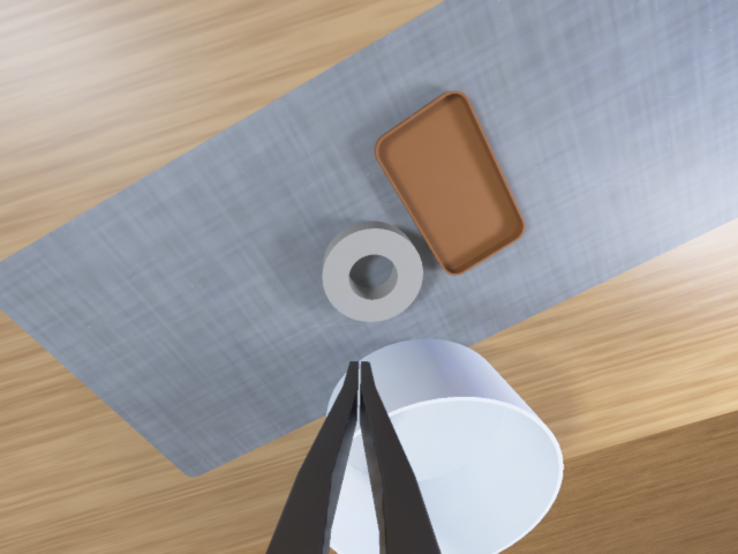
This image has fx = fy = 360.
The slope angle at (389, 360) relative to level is 83 deg.
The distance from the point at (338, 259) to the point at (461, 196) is 9 cm.
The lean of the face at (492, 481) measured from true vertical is 7 deg.
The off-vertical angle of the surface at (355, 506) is 7 deg.
